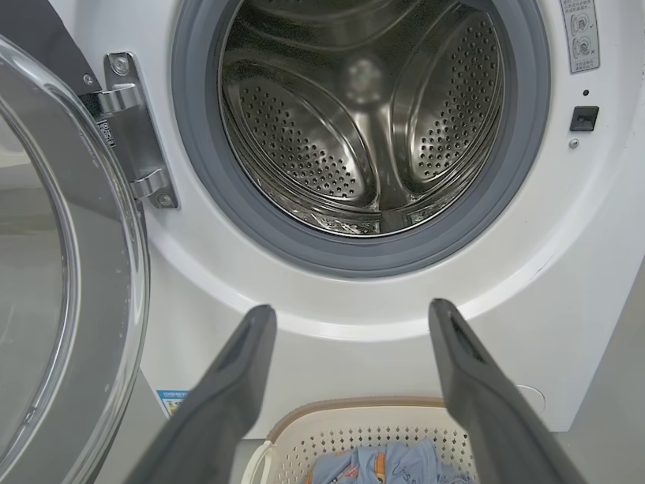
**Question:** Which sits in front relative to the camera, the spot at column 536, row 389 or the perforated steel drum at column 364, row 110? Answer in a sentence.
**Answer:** Of the spot at column 536, row 389 and the perforated steel drum at column 364, row 110, the lower depth value goes to the spot at column 536, row 389.

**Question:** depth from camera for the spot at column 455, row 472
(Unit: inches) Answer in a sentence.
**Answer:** From where the picture was taken, the spot at column 455, row 472 is about 17.7in away.

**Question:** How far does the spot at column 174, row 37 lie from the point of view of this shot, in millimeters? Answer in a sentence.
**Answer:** In this image, the depth of the spot at column 174, row 37 is roughly 310mm.

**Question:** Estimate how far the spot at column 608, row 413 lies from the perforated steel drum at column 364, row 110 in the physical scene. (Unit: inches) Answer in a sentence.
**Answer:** A straight line from the perforated steel drum at column 364, row 110 to the spot at column 608, row 413 would be 23.9in long.

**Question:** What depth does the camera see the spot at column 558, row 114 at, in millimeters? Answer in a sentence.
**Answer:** The z-distance from the camera to the spot at column 558, row 114 is 311mm.

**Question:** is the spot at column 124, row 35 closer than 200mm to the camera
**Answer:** no

